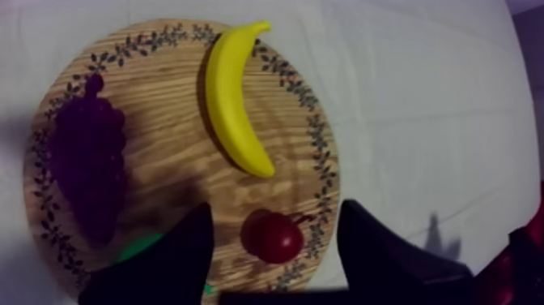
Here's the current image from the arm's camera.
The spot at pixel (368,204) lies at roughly 0.39 meters from the camera.
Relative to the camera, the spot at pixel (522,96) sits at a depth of 0.70 meters.
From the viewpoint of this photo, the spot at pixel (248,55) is 0.33 meters away.
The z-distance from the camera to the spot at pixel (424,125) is 0.45 meters.
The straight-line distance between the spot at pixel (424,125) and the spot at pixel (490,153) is 0.25 meters.
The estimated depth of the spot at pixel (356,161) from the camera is 0.39 meters.
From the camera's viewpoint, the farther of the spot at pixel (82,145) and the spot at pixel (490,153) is the spot at pixel (490,153).
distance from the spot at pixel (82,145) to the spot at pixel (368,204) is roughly 0.33 meters
